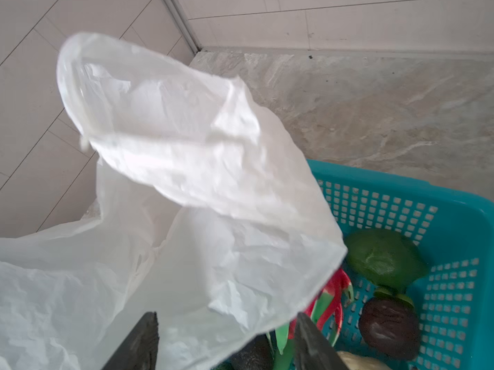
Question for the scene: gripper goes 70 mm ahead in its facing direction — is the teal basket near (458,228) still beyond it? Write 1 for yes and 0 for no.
1
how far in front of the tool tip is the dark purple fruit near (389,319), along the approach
roughly 100 mm
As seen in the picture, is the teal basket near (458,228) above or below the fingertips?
above
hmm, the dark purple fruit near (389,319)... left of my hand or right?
right
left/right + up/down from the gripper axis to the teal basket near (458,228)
233 mm right, then 50 mm down
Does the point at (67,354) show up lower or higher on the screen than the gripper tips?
lower
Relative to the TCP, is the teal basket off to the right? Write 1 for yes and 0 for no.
1
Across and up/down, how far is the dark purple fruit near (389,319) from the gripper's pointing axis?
173 mm right, then 139 mm down
